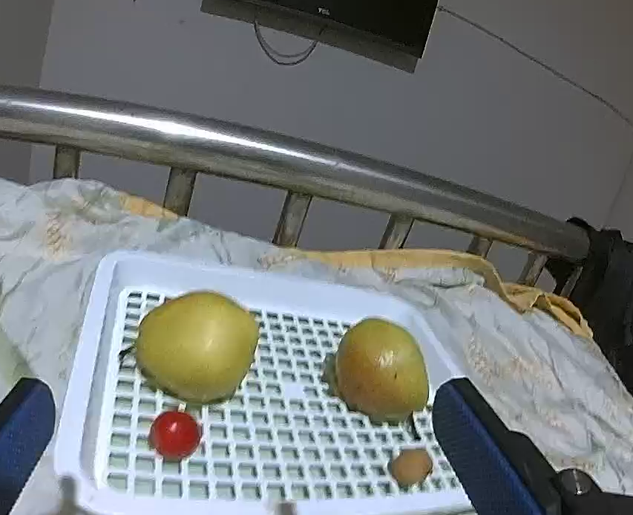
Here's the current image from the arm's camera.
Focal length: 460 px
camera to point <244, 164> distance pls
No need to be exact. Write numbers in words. forty-nine centimetres
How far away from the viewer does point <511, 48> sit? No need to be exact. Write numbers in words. one hundred fifty-five centimetres
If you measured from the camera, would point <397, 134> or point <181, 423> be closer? point <181, 423>
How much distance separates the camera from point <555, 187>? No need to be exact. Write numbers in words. one hundred eighty-nine centimetres
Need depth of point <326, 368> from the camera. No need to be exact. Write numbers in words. thirty-eight centimetres
